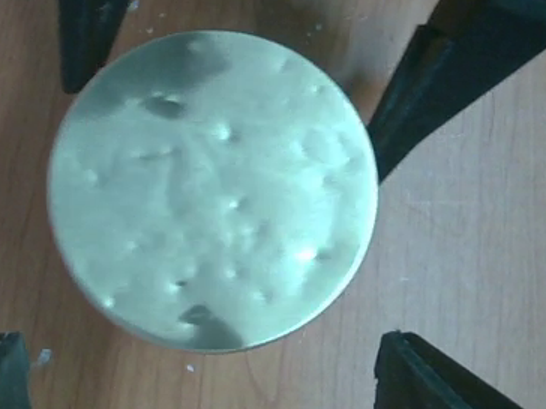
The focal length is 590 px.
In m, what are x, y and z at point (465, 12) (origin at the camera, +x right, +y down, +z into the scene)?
(0.047, -0.047, 0.146)

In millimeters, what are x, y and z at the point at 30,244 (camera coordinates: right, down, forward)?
(-85, 14, 199)

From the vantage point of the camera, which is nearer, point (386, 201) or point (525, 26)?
point (525, 26)

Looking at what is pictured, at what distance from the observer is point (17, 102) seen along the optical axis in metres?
0.205

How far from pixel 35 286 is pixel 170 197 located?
88 mm

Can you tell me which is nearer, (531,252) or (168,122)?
(168,122)

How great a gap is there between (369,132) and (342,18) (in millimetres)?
73

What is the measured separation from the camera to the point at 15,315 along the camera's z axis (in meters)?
0.195

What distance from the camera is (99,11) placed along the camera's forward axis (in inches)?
6.59

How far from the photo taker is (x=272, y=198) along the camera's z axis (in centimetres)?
14.2

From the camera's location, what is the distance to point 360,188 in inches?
5.76

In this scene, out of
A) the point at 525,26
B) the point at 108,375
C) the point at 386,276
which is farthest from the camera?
the point at 386,276

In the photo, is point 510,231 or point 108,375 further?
point 510,231

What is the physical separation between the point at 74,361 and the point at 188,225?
89mm

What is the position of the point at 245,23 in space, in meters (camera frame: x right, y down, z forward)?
(-0.011, -0.071, 0.225)

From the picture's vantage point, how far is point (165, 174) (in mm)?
139

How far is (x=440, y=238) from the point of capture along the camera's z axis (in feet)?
0.736

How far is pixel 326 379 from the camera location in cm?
21.0

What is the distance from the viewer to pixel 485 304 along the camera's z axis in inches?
8.79

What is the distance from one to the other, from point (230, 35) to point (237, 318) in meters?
0.071

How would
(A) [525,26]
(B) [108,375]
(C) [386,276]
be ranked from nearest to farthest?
(A) [525,26] → (B) [108,375] → (C) [386,276]

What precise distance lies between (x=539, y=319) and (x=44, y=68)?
0.666ft

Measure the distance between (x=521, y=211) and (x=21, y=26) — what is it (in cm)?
20.1
